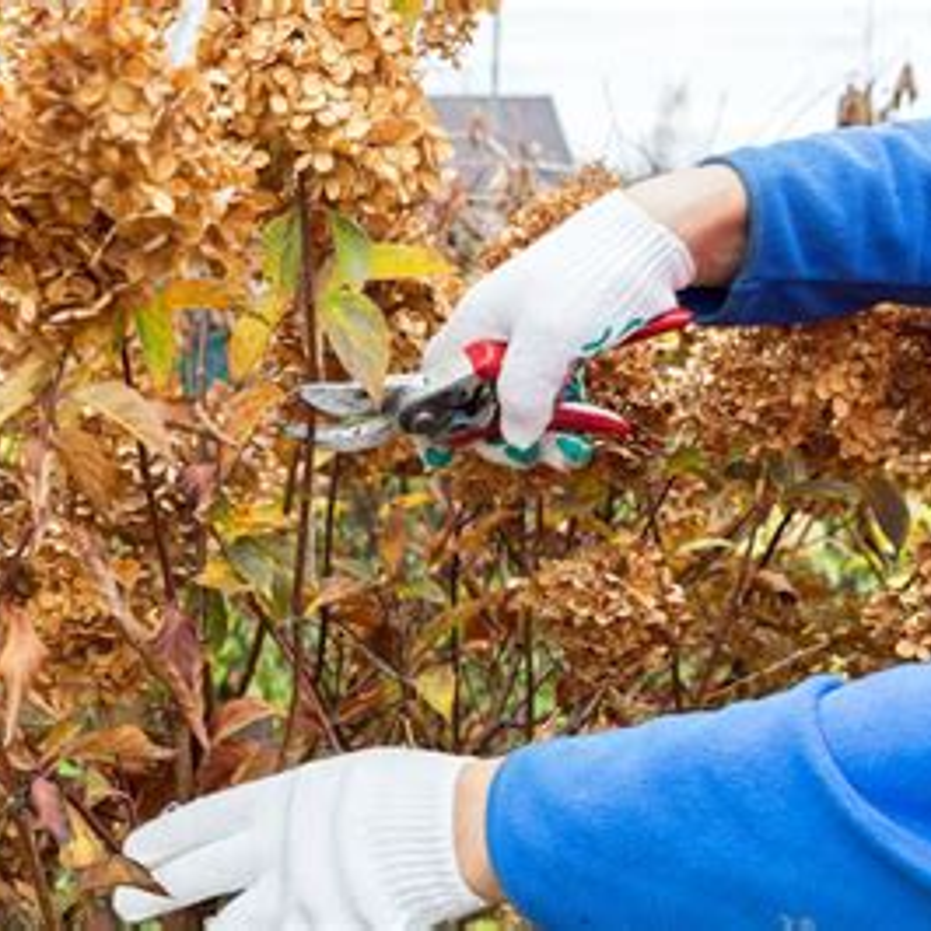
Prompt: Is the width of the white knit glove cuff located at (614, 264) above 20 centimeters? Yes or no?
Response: No

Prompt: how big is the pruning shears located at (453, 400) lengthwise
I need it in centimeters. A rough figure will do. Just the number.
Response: 19

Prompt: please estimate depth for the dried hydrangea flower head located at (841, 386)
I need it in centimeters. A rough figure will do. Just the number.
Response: 152

